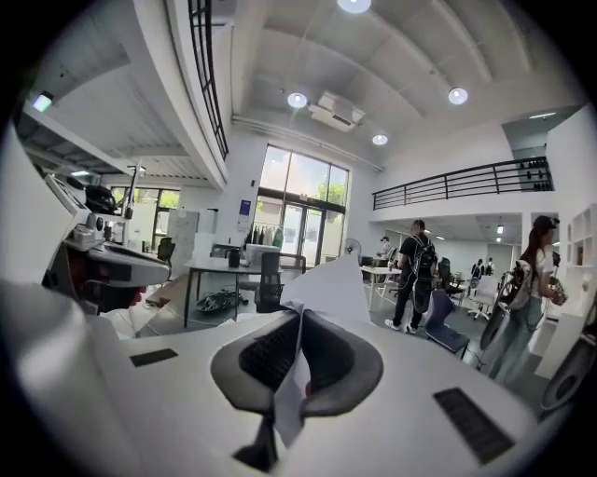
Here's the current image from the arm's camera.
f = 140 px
Given the point at (420,179) and the point at (354,130), return the one farther from the camera. Answer in a sentence. The point at (354,130) is deeper.
Who's closer to the camera, the point at (367,239) or the point at (266,204)? Tell me briefly. Looks like the point at (266,204).
Which sits in front relative to the camera, the point at (395,182) or the point at (200,242)? Answer in a sentence. It's the point at (200,242).
